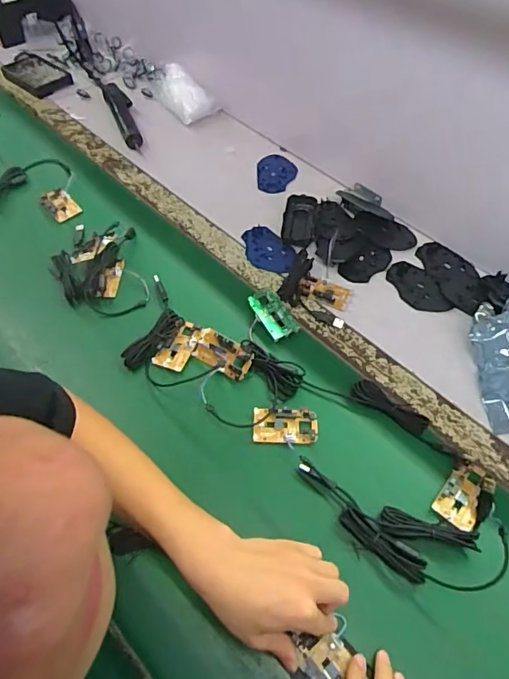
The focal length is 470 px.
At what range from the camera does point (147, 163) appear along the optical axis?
940 mm

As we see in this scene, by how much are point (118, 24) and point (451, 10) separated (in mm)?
868

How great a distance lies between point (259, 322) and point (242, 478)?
21.7 cm

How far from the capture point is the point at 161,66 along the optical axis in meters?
1.046

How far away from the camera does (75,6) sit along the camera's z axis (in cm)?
124.0

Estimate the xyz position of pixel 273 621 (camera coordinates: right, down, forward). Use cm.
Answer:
(1.6, 23.7, 39.9)

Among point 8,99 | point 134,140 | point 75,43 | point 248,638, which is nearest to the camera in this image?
point 248,638

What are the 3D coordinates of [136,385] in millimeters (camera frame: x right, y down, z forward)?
(-159, 62, 636)

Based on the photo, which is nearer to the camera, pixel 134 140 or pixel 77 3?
pixel 134 140

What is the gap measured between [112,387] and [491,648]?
0.521 metres

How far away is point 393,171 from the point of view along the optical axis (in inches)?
32.58

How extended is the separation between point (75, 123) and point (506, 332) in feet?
3.029

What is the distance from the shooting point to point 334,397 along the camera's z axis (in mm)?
616

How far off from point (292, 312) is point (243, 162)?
38.4 centimetres

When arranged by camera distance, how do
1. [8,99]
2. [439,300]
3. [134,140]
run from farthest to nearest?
[8,99], [134,140], [439,300]

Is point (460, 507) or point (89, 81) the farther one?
point (89, 81)

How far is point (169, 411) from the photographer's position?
61.9 cm

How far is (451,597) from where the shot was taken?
0.480 metres

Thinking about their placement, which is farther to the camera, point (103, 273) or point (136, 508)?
point (103, 273)

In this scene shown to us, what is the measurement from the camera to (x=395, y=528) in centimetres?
50.6

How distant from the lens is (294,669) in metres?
0.430

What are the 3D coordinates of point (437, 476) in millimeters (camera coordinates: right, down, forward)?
(213, 160, 552)

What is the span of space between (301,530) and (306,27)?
76.2 centimetres
